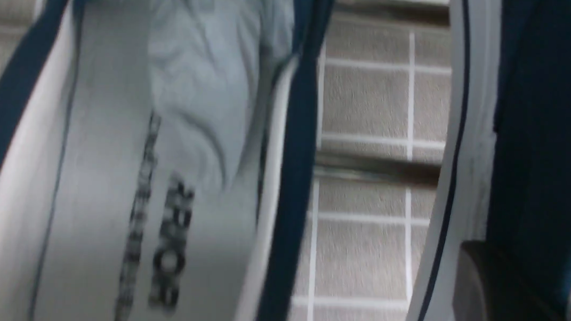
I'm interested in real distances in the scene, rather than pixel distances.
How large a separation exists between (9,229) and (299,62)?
6.8 centimetres

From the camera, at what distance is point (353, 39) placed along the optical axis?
0.250 m

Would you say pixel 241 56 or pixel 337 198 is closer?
pixel 241 56

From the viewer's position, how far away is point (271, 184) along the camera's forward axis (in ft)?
0.330

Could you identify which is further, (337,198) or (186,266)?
(337,198)

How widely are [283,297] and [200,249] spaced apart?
39 mm

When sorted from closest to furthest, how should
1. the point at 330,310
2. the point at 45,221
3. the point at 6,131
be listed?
the point at 6,131 < the point at 45,221 < the point at 330,310

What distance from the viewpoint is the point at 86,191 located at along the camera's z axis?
13.2 centimetres

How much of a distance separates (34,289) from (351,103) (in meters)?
0.165

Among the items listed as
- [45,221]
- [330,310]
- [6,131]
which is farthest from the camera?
[330,310]

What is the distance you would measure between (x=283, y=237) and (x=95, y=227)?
5.9 cm

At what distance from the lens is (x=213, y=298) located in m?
0.130

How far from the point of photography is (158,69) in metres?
0.134

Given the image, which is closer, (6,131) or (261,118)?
(6,131)

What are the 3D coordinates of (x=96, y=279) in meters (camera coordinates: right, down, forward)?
(-0.049, 0.031, 0.129)

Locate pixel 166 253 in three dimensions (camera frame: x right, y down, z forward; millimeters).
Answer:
(-32, 25, 131)

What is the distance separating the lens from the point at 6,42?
24.1 centimetres

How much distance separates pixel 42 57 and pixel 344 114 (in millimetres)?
162

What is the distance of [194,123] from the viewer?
13.3 centimetres

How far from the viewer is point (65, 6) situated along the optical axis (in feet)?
0.342

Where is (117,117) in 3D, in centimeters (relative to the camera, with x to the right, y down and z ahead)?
(-4.7, -1.2, 13.7)

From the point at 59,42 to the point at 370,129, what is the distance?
0.165 metres

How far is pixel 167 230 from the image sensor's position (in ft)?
0.435
